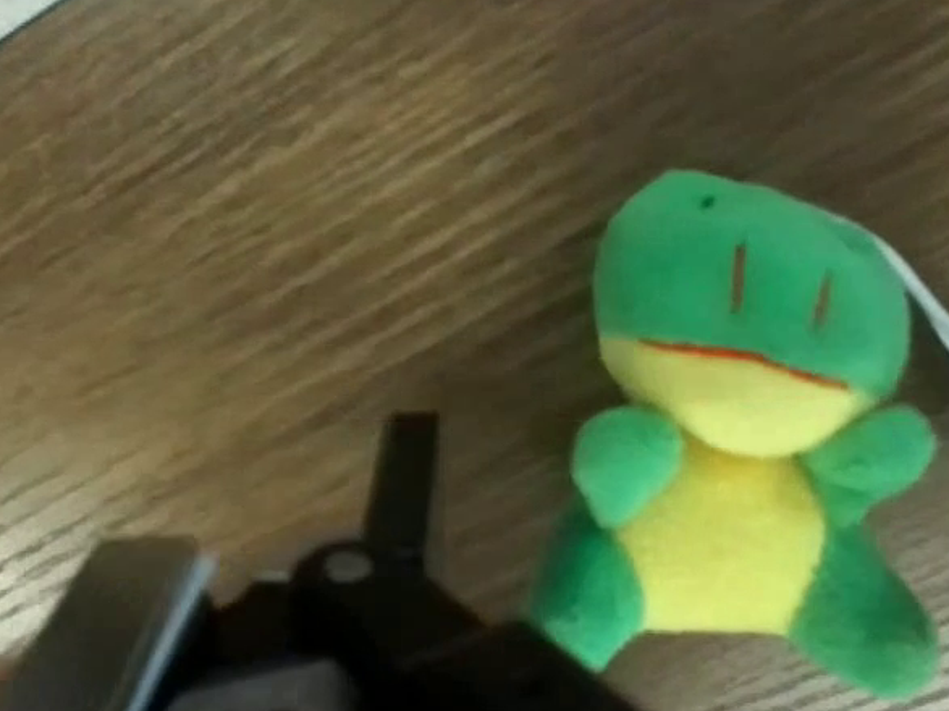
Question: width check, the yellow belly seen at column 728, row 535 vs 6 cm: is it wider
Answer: no

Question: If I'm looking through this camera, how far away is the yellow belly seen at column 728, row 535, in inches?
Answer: The camera is 6.0 in from the yellow belly seen at column 728, row 535.

